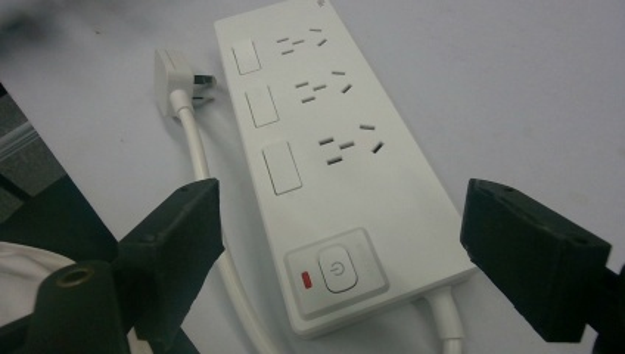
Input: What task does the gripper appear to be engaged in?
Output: Possibly reaching for or operating a power strip
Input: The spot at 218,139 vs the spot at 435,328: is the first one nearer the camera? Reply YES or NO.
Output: NO
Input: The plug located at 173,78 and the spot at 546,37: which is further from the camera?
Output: The spot at 546,37
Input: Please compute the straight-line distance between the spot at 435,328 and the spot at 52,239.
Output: 297 millimetres
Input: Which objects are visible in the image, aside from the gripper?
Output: A white power strip with its cord and plug
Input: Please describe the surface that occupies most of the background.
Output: It is a plain, pale surface that appears white or light grey.
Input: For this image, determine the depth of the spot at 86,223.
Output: 267 millimetres
